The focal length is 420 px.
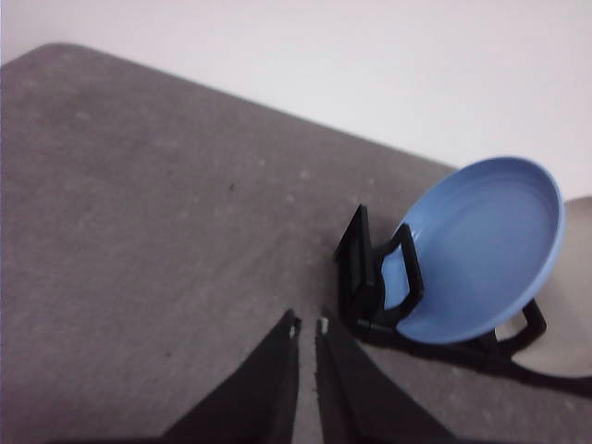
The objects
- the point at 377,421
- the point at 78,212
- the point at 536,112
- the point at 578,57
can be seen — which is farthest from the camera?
the point at 536,112

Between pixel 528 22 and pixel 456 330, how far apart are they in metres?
0.553

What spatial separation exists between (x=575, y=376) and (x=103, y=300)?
41.9cm

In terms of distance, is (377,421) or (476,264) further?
(476,264)

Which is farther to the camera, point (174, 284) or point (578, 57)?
point (578, 57)

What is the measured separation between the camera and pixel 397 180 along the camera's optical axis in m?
0.703

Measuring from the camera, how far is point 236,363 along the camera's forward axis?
0.350 metres

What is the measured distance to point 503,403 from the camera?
40.9 cm

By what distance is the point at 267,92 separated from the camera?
75.3 centimetres

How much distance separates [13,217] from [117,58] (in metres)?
0.431

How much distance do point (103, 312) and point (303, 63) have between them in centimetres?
53.2

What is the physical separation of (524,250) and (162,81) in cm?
61.0

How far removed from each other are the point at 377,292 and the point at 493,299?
11.6 cm

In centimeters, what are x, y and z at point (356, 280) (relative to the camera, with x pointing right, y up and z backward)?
(4.7, -5.7, -40.5)

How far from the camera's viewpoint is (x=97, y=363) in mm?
314

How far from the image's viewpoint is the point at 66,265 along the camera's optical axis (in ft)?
1.211

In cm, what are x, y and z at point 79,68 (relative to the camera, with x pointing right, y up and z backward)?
(-35.0, 23.4, -64.7)

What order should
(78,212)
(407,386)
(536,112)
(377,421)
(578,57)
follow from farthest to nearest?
(536,112) > (578,57) > (78,212) > (407,386) > (377,421)

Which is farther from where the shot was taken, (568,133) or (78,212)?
(568,133)

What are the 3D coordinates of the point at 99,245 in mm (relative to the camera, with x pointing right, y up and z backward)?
(-197, -23, -398)

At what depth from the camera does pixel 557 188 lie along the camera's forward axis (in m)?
0.340

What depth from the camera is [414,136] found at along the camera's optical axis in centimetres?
78.9

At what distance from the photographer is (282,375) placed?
0.087m
